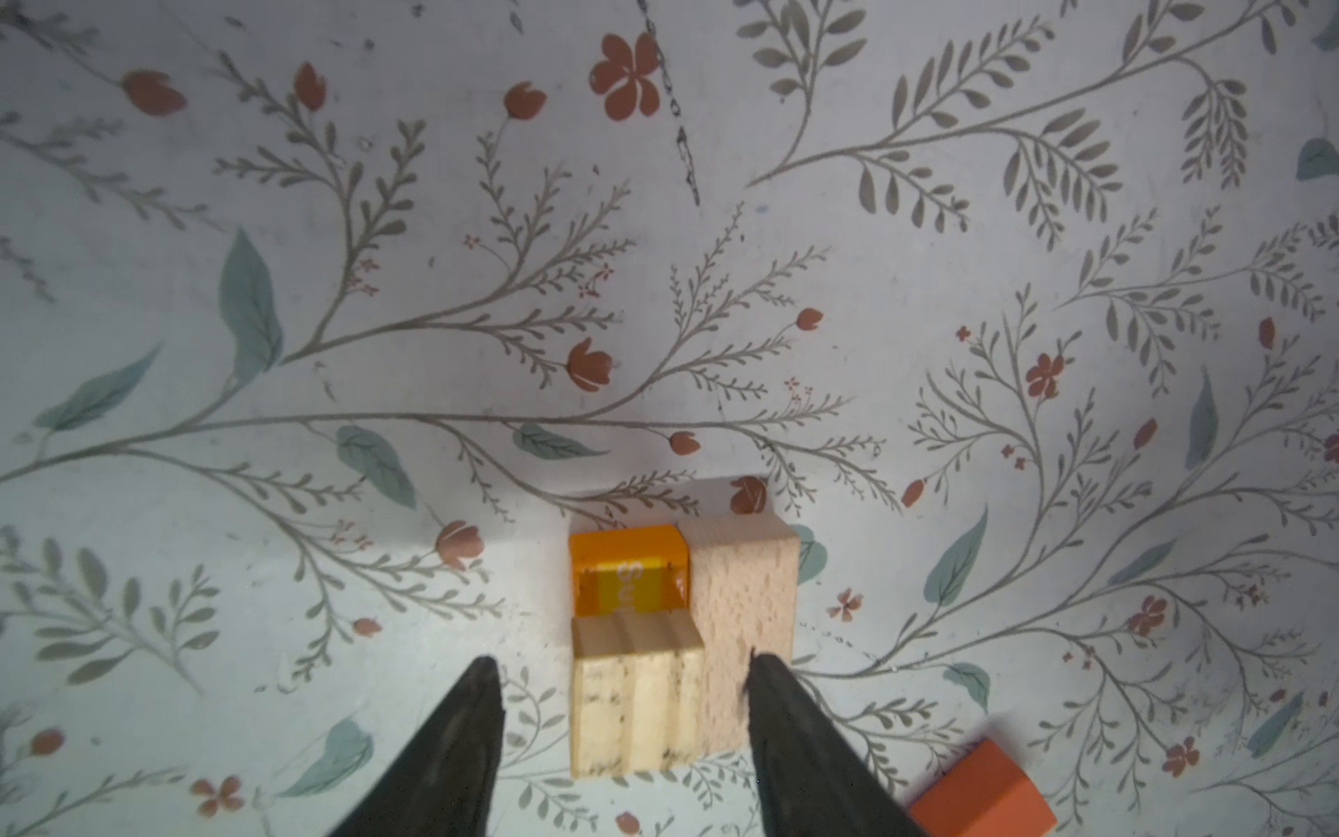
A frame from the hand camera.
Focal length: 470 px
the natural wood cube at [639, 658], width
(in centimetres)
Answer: approx. 3.0 centimetres
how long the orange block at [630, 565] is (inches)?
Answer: approx. 1.1 inches
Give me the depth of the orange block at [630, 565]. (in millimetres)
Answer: approx. 114 millimetres
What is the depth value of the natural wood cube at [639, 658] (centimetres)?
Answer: approx. 10.3 centimetres
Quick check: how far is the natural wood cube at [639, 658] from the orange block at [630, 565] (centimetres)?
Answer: approx. 1.9 centimetres
